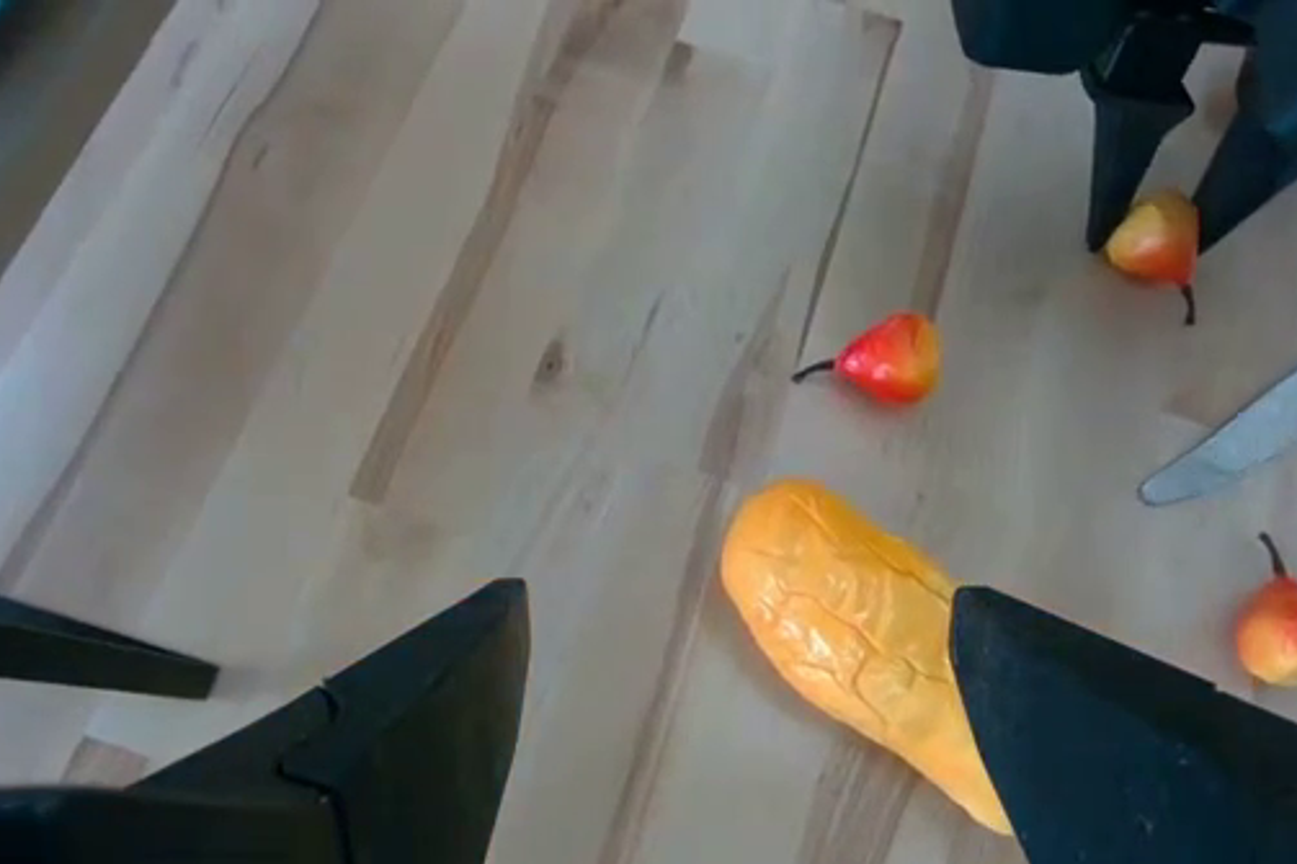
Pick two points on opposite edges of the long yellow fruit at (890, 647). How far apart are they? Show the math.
True size ≈ 4.9 cm
Edge pixels: (841, 717), (944, 572)
Apparent size = sqrt((944 - 841)^2 + (717 - 572)^2) = 178 px
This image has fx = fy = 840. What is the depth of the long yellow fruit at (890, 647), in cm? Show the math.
Depth = focal length * true size / apparent size = 840 * 4.9 / 178 = 23.1 cm
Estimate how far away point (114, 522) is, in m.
0.273
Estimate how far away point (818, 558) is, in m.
0.231
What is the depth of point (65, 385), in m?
0.286
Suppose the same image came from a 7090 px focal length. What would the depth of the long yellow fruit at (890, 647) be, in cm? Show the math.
Depth = focal length * true size / apparent size = 7090 * 4.9 / 178 = 195.2 cm
